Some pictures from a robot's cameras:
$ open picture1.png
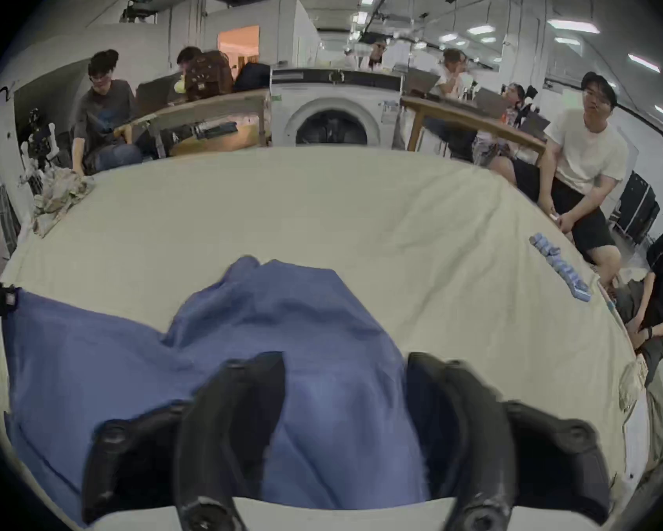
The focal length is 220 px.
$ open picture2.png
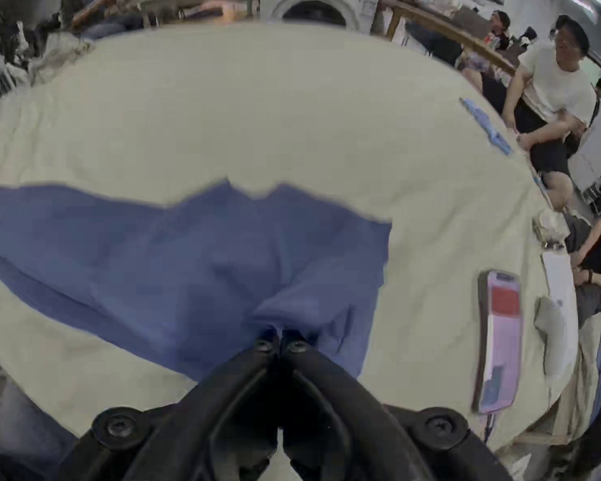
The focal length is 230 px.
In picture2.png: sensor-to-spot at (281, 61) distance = 36.5 cm
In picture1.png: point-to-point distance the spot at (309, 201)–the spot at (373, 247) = 15.1 cm
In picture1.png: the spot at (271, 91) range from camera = 76.1 cm
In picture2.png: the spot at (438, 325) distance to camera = 18.8 cm
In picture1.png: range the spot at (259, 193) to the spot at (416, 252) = 29.8 cm
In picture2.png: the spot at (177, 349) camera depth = 13.4 cm
